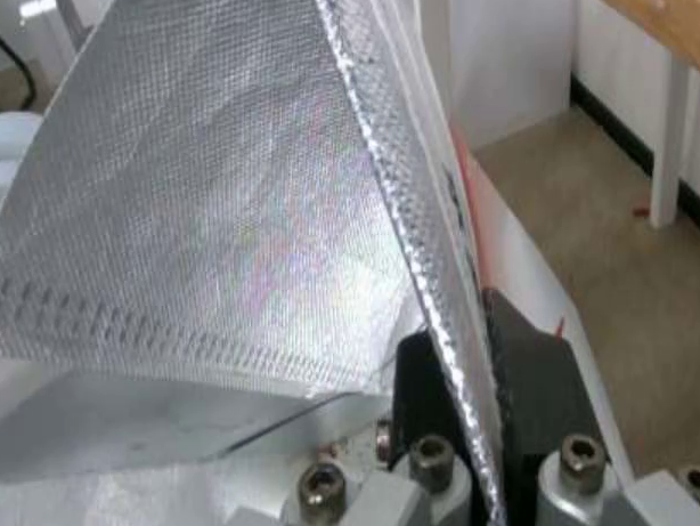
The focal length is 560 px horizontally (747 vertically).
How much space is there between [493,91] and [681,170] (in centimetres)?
50.2

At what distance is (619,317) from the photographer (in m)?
1.03

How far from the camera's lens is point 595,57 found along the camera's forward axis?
1377 mm

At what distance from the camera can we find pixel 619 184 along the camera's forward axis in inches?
49.77

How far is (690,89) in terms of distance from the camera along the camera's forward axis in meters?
1.05

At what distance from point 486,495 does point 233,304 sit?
106mm

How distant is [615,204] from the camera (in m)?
1.23

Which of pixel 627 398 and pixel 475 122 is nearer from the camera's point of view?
pixel 627 398

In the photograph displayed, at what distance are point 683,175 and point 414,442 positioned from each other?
126.8 centimetres

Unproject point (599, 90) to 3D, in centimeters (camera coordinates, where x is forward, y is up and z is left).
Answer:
(140.5, 34.4, -65.9)

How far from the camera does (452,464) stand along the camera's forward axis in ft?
0.31

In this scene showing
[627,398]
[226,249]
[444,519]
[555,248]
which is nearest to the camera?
[444,519]

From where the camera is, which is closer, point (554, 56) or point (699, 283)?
point (699, 283)

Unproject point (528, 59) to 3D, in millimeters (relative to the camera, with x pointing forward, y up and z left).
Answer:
(1430, 403, -472)

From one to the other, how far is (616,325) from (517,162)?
19.30 inches

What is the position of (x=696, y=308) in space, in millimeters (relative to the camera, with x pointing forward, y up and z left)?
(996, -65, -676)

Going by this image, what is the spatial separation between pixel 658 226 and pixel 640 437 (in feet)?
1.45

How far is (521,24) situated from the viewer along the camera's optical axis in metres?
1.38

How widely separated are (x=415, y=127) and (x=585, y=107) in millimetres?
1551

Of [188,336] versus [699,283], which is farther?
[699,283]

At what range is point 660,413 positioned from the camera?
2.909 feet

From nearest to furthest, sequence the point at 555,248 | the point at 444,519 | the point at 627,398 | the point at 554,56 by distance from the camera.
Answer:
the point at 444,519 → the point at 627,398 → the point at 555,248 → the point at 554,56

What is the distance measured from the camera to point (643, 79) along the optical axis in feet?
3.99
